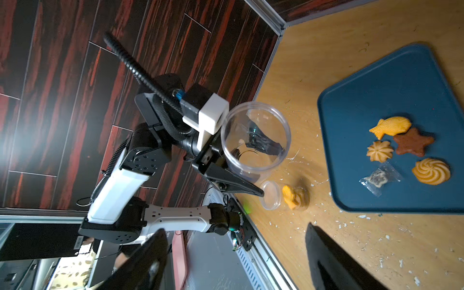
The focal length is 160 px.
- To approach the brown star, should a gripper at the image's centre head left or right in the picture?
- Right.
- Which side, left or right, should the arm veer to avoid clipping the blue tray located at (402, 86)?
- Left.
- Is the strip of image to the left of the brown star narrower than the strip to its right?
- No.
- To push the blue tray located at (402, 86) off the farther of the photo's left and right edges, which side of it do I poke, left or right?
- Right.
- Hit the small packet located at (385, 174) from its left side, as seen in the image: would it move toward the picture's middle?
- No.
